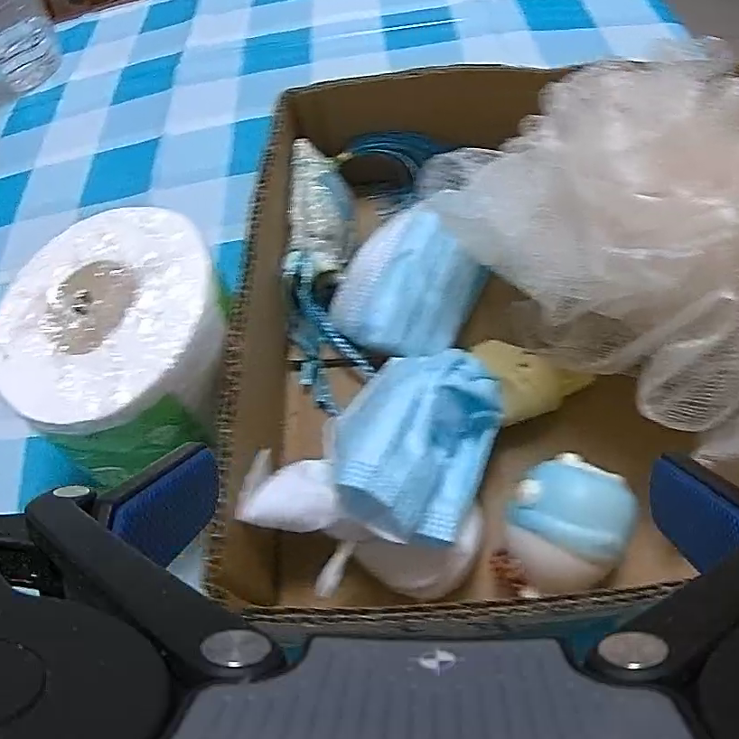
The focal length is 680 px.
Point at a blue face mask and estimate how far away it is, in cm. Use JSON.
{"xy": [412, 443], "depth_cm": 21.9}
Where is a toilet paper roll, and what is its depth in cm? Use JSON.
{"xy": [106, 336], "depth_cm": 21.9}
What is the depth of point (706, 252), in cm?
20.8
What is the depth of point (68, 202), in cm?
40.9
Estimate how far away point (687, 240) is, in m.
0.209
